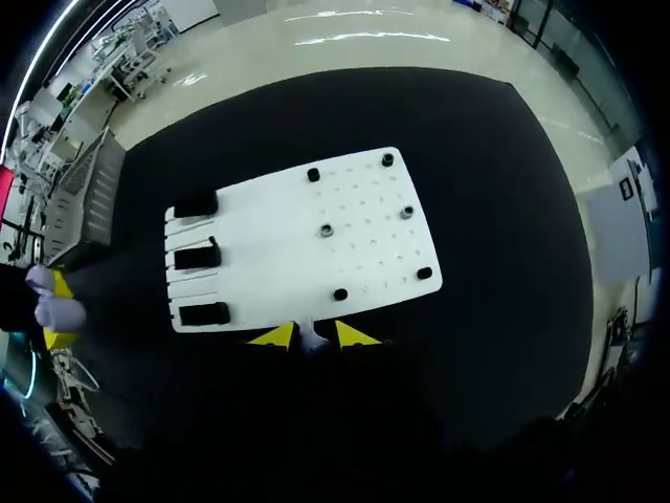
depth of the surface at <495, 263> approx. 0.189 m
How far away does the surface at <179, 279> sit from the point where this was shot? approx. 0.216 m
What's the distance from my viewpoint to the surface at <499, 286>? approx. 0.183 m
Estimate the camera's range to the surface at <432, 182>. approx. 0.215 m
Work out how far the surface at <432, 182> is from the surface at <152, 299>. approx. 0.367 m
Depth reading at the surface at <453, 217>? approx. 0.205 m
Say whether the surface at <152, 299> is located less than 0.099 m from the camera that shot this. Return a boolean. false
